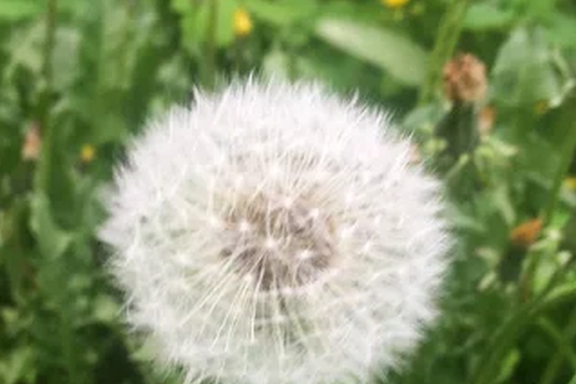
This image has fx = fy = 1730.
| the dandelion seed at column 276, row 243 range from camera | 26.7 cm. |
